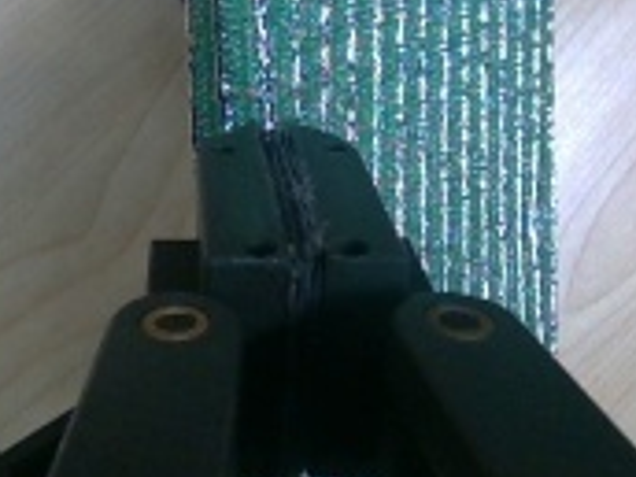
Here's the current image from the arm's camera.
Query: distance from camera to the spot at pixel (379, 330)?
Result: around 86 mm
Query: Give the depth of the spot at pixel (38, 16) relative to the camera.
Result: around 205 mm
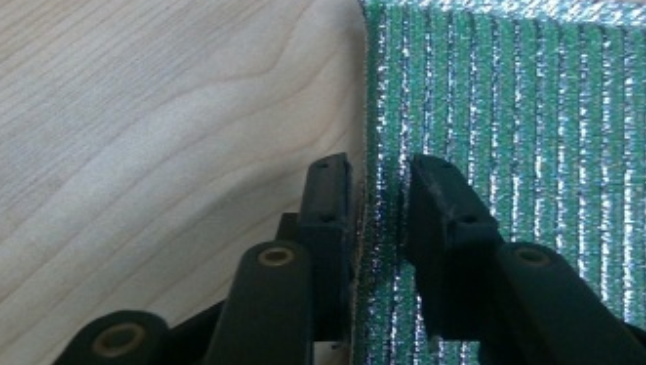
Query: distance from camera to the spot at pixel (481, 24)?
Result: around 109 mm
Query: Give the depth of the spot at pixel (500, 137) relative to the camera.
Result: around 106 mm
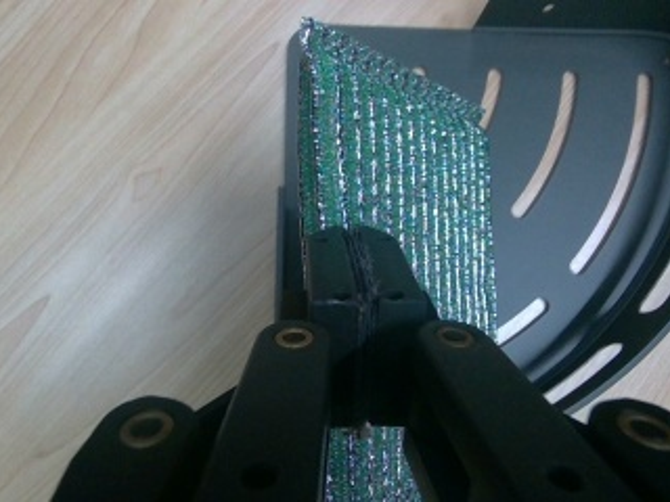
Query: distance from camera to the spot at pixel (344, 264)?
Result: around 94 mm
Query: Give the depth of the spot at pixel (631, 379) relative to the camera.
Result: around 231 mm
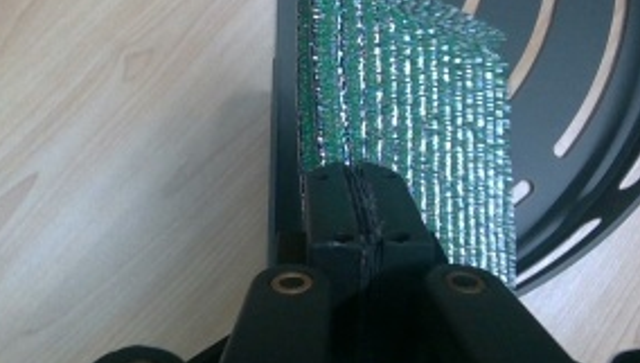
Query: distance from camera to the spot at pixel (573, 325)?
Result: around 244 mm
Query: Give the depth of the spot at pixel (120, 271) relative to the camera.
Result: around 229 mm
